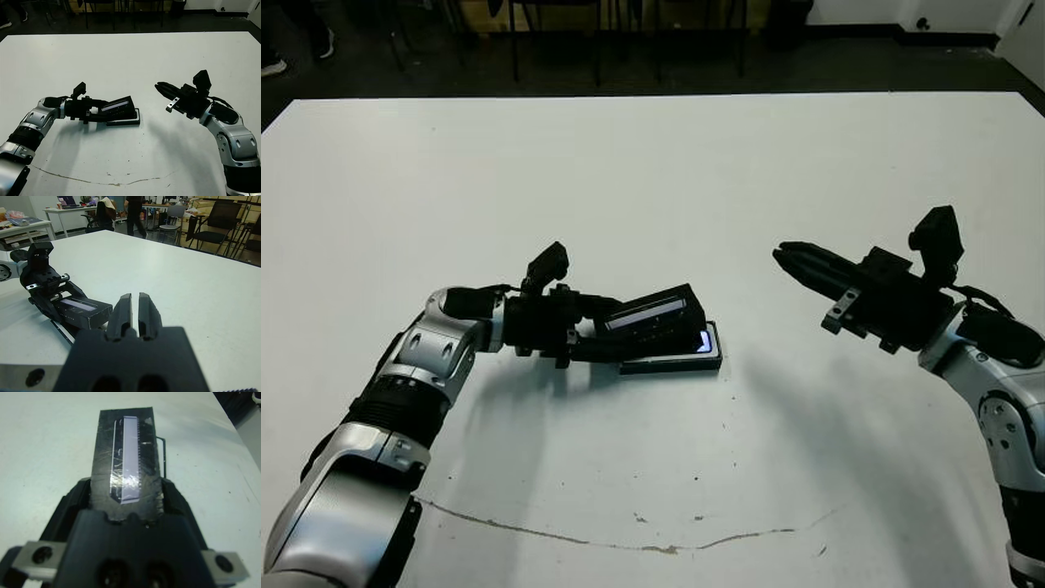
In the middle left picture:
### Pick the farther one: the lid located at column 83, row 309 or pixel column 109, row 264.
Pixel column 109, row 264 is farther.

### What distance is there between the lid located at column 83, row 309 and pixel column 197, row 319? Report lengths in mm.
roughly 222 millimetres

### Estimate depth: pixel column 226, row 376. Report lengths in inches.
About 6.7 inches.

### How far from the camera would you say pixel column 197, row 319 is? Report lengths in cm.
It's 24.9 centimetres away.

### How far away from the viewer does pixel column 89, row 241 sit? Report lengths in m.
Maybe 0.677 metres.

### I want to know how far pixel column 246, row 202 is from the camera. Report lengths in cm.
Around 177.2 centimetres.

